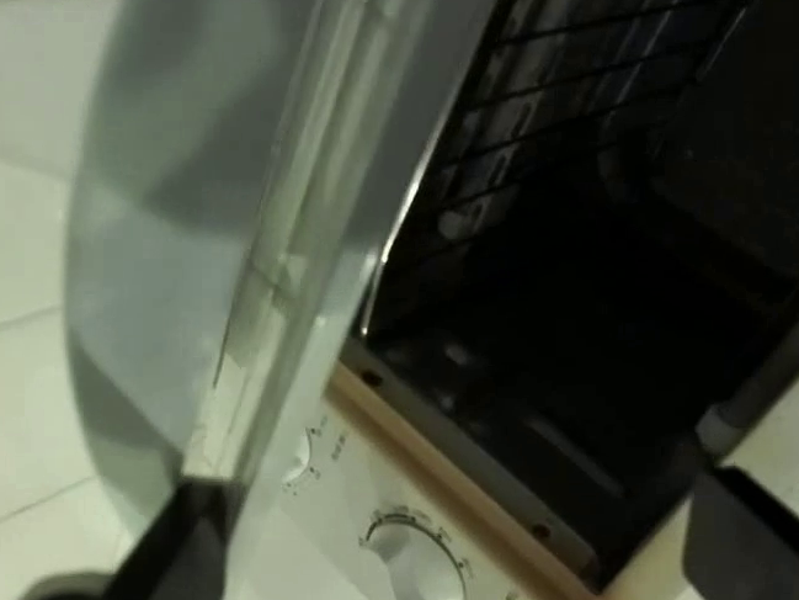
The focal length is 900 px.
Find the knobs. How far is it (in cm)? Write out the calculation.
Pixel: (422, 578)
Opposite edges: (391, 583), (451, 552)
Size in the image = √((451 − 391)² + (583 − 552)²) = 68 px
Physical size ≈ 2.2 cm
Depth = focal length × physical size ÷ size in the image = 900 × 2.2 ÷ 68 = 29.1 cm
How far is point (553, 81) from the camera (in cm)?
34.7
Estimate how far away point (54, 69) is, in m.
0.244
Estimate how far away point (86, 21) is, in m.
0.241
